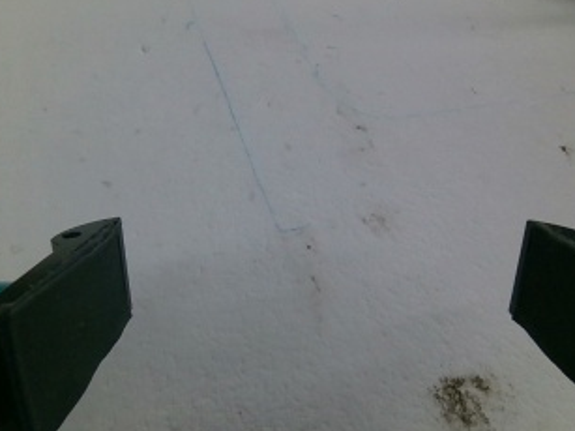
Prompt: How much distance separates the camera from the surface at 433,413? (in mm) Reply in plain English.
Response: The surface at 433,413 is at a depth of 136 millimeters.

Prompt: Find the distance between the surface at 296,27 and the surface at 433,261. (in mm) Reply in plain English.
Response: From the surface at 296,27 to the surface at 433,261 it is 165 millimeters.

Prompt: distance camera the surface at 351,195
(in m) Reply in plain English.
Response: The surface at 351,195 has a depth from the camera of 0.181 meters.

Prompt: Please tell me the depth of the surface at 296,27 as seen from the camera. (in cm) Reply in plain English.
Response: The z-distance from the camera to the surface at 296,27 is 24.7 centimeters.

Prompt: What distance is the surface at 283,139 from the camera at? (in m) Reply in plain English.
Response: The z-distance from the camera to the surface at 283,139 is 0.193 meters.

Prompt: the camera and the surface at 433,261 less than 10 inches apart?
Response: yes

